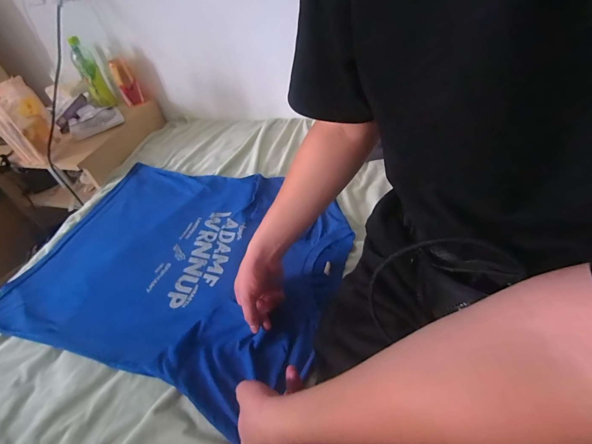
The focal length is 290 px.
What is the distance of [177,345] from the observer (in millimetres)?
481

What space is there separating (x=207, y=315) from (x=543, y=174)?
19.58 inches

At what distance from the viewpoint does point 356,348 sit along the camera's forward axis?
32.7 centimetres

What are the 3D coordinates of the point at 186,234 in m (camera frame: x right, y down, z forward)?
(-0.266, 0.031, 0.697)

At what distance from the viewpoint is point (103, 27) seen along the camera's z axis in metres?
0.997

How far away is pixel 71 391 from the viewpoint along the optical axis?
0.454m

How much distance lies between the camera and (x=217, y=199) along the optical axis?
76.4 centimetres

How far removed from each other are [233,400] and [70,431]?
9.39 inches

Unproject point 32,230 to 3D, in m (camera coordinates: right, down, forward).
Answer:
(-0.958, 0.032, 1.025)

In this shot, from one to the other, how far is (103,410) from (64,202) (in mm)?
922

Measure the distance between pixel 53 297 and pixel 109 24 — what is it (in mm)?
958

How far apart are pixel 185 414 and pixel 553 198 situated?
510 mm

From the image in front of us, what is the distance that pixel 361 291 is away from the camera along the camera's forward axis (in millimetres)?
376

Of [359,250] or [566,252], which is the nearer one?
[566,252]

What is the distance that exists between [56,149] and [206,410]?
840mm

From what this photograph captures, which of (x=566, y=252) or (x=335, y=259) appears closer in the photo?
(x=566, y=252)

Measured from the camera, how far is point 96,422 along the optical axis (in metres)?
0.422

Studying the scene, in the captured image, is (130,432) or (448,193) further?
(130,432)

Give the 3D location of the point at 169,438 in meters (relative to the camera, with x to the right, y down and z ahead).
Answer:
(-0.179, 0.306, 0.405)

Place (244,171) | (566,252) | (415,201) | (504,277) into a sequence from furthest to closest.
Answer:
(244,171)
(415,201)
(504,277)
(566,252)

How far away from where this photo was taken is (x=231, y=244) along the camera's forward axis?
0.650 meters

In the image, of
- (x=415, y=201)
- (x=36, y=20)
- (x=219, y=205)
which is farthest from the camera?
(x=36, y=20)

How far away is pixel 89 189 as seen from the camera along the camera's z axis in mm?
1029
